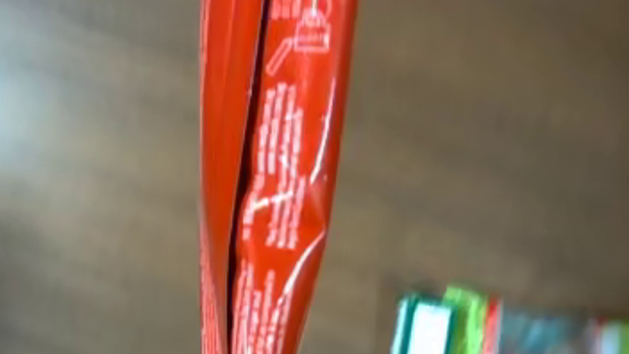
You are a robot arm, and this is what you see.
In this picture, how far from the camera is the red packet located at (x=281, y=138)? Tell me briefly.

Approximately 8.2 centimetres.

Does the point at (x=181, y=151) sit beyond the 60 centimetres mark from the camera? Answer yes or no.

No

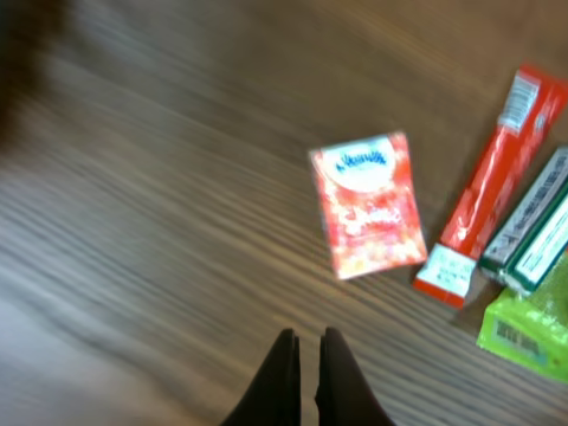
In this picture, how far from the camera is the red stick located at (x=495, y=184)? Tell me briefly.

Approximately 22.3 centimetres.

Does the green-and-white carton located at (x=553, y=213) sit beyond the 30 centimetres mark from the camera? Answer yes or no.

No

